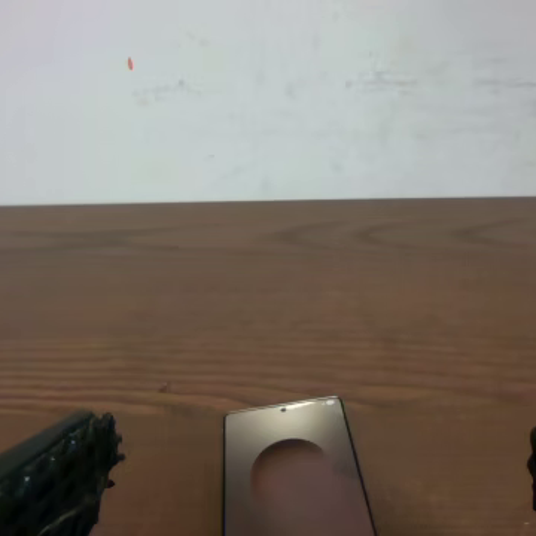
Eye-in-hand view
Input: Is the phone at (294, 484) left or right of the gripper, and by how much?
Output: Left 17 mm
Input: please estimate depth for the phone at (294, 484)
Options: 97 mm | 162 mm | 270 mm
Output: 270 mm
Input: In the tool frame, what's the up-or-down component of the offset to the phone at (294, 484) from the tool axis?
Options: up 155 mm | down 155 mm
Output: down 155 mm
